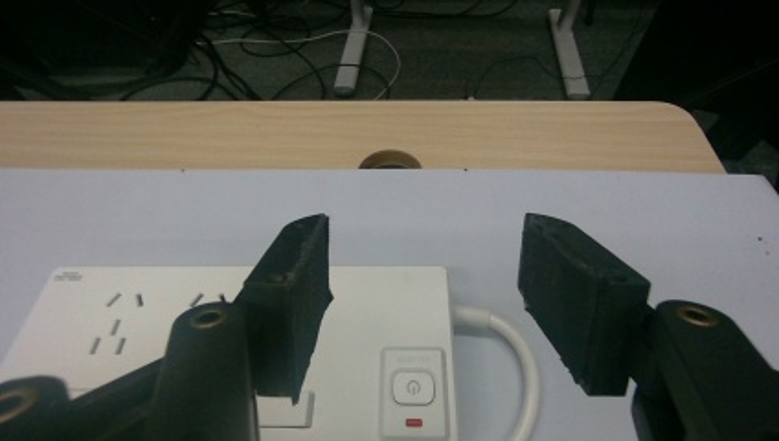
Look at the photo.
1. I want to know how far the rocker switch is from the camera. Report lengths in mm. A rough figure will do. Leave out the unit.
172
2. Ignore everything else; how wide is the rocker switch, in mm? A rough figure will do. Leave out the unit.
18
